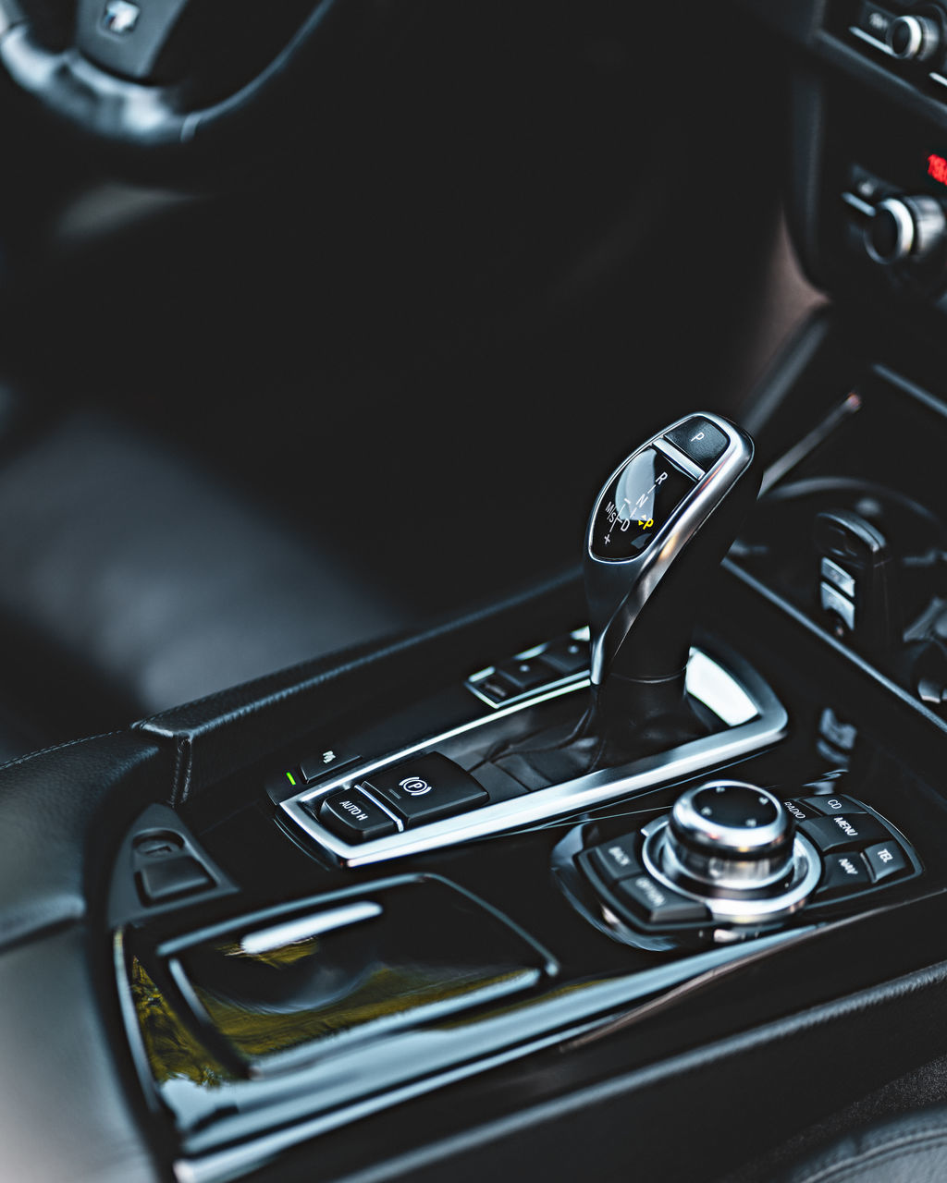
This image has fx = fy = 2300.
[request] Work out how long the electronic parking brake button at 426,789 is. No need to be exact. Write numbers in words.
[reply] forty-five millimetres
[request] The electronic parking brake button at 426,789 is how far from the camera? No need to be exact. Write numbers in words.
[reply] eight hundred fifty-five millimetres
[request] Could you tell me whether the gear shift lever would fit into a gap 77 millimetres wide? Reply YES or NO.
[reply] YES
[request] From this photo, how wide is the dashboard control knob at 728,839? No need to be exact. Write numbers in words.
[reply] forty-five millimetres
